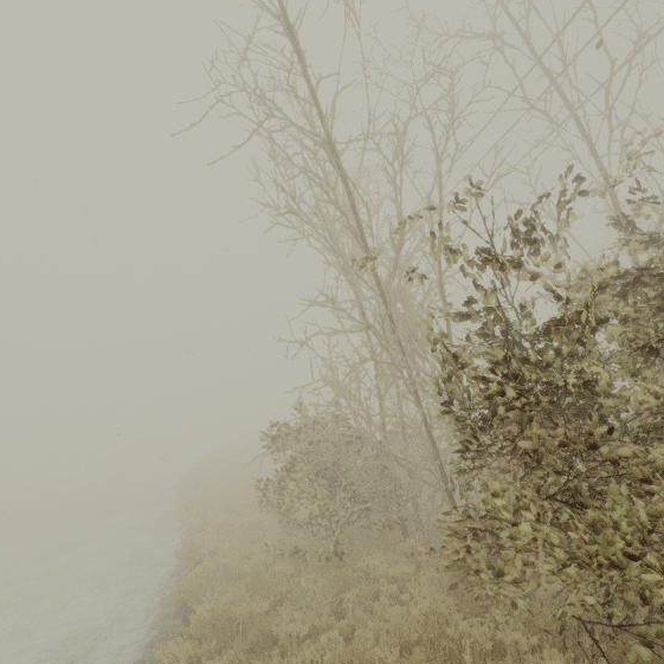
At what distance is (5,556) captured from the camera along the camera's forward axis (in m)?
15.1

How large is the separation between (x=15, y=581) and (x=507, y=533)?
16480mm

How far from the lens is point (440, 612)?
564 centimetres

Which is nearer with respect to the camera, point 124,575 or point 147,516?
point 124,575

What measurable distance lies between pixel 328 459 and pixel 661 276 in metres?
6.73

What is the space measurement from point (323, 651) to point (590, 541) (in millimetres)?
4304

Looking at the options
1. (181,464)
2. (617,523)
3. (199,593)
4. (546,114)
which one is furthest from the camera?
(181,464)

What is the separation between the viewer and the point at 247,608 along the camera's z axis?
6.31 meters

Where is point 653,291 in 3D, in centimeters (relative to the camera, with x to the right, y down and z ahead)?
(295, -35, 348)

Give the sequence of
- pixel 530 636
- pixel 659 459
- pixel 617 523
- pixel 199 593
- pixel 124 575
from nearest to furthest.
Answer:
pixel 617 523 < pixel 659 459 < pixel 530 636 < pixel 199 593 < pixel 124 575

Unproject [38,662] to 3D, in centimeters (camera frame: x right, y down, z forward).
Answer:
(-581, 656, 720)

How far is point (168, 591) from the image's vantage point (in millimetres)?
8905

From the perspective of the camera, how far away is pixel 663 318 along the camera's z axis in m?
3.38

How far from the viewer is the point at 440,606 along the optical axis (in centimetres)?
536

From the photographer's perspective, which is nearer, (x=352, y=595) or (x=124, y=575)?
(x=352, y=595)

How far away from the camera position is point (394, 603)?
6.45 meters

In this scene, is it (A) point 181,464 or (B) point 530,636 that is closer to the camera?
(B) point 530,636

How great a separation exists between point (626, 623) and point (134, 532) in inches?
657

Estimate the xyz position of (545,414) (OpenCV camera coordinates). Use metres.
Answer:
(2.21, 0.88, 3.88)

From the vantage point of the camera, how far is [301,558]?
8367mm

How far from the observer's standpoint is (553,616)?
4.99 m

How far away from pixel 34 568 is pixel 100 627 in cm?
787
